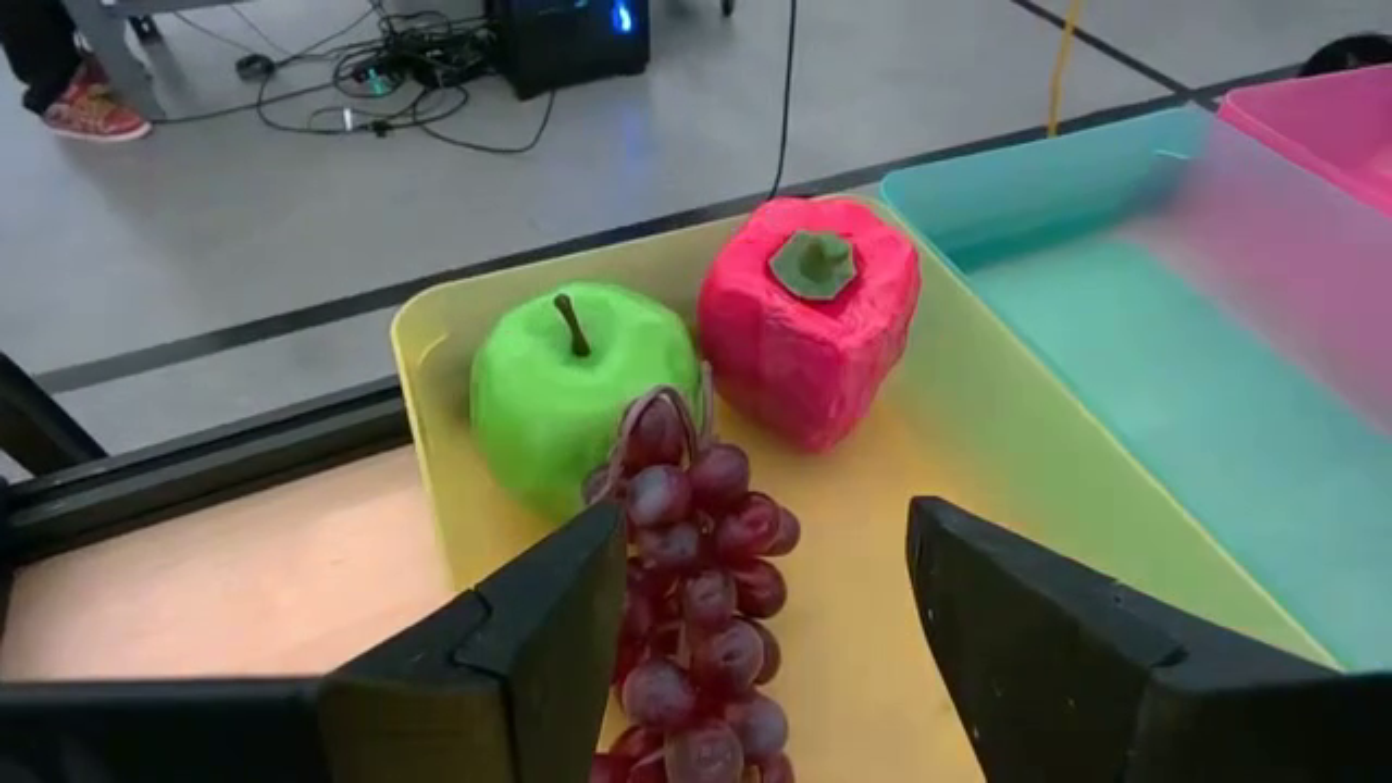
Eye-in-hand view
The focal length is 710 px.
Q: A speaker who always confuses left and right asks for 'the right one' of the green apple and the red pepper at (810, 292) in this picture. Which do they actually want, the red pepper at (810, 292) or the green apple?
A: The green apple
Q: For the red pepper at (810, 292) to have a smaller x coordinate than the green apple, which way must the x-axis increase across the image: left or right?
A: Left
